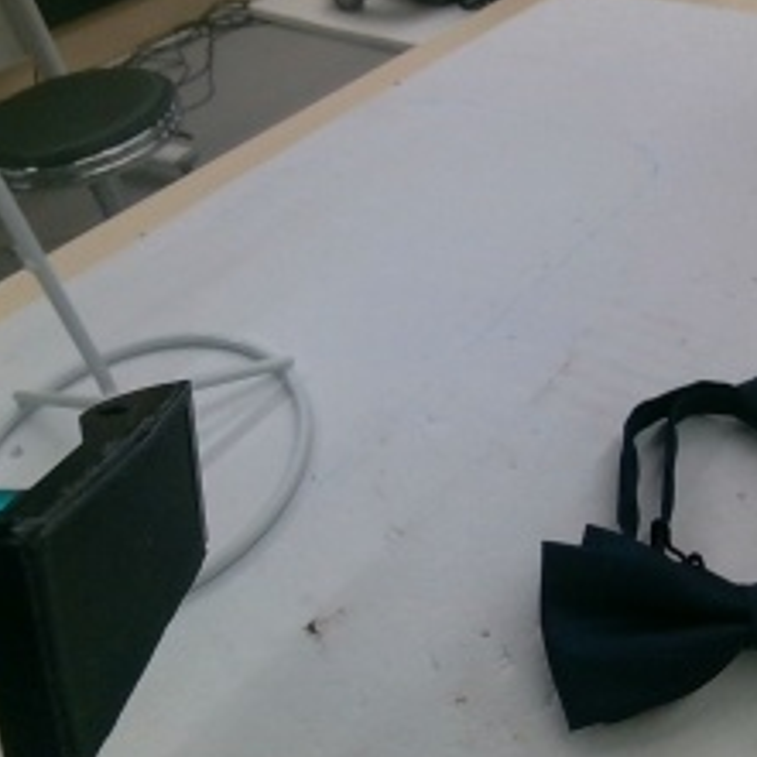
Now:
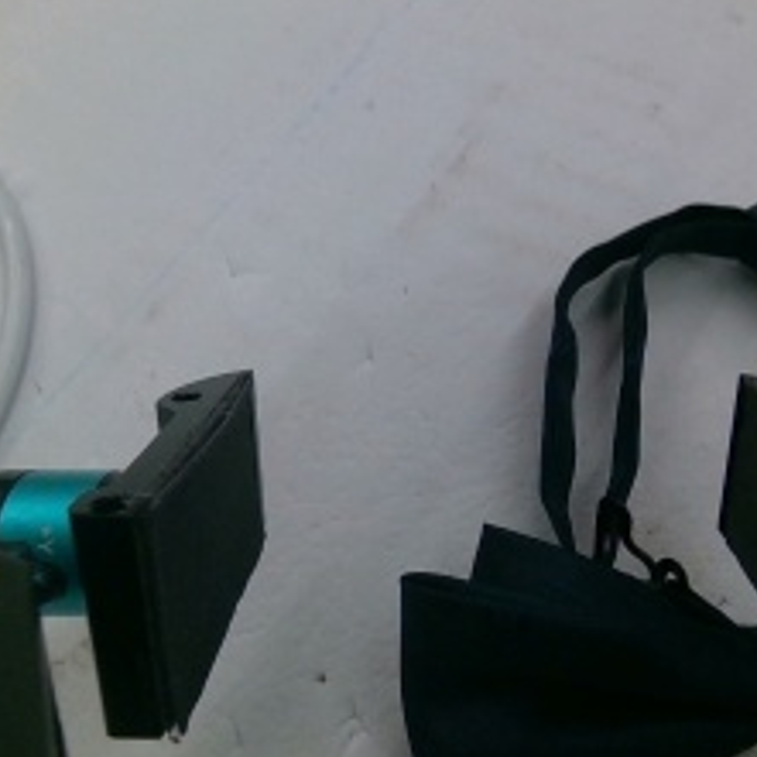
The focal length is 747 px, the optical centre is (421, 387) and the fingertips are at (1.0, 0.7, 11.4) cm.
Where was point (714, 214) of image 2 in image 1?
[714, 386]
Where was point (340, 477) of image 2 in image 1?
[496, 528]
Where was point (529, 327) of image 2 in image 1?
[609, 451]
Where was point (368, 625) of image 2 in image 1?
[514, 606]
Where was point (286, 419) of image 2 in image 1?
[460, 497]
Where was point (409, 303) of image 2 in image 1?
[536, 438]
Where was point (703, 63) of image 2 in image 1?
[712, 317]
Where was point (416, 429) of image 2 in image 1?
[542, 504]
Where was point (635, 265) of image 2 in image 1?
[672, 420]
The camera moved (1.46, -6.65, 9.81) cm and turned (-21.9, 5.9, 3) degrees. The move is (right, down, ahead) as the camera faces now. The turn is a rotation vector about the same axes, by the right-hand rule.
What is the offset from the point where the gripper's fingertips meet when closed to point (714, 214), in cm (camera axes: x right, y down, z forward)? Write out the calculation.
In image 1: (714, 386)
Lens distortion: small
Without the rotation = (714, 386) rotated by (21.9, -5.9, -3) degrees = (639, 76)
Shift in y = 76 − 214 = -138 px
Pixels from centre = 76 − 387 = -311 px
Depth = (focal length × move down − pixels from centre × move ahead) / shift = (747 × (-6.65) − (-311) × 9.81) / (-138) = (-4967.55 − (-3050.91)) / (-138) = -1916.64 / (-138) = 13.9 cm
Right of the camera = (x − centre x) × depth / focal length = (714 − 421) × 13.9 / 747 = 5.5 cm
Down from the camera = (y − centre y) × depth / focal length = (214 − 387) × 13.9 / 747 = -3.2 cm
From the fingertips = (right, down, depth) − fingertips = (5.5, -3.2, 13.9) − (1.0, 0.7, 11.4) = (4.5, -3.9, 2.5) cm
Between the fingers? no
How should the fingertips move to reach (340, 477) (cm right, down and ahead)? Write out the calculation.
In image 1: (496, 528)
Lens distortion: small
Without the rotation = (496, 528) rotated by (21.9, -5.9, -3) degrees = (418, 237)
Shift in y = 237 − 477 = -240 px
Pixels from centre = 237 − 387 = -150 px
Depth = (focal length × move down − pixels from centre × move ahead) / shift = (747 × (-6.65) − (-150) × 9.81) / (-240) = (-4967.55 − (-1471.5)) / (-240) = -3496.05 / (-240) = 14.6 cm
Right of the camera = (x − centre x) × depth / focal length = (340 − 421) × 14.6 / 747 = -1.6 cm
Down from the camera = (y − centre y) × depth / focal length = (477 − 387) × 14.6 / 747 = 1.8 cm
From the fingertips = (right, down, depth) − fingertips = (-1.6, 1.8, 14.6) − (1.0, 0.7, 11.4) = (-2.6, 1.1, 3.2) cm
Between the fingers? no
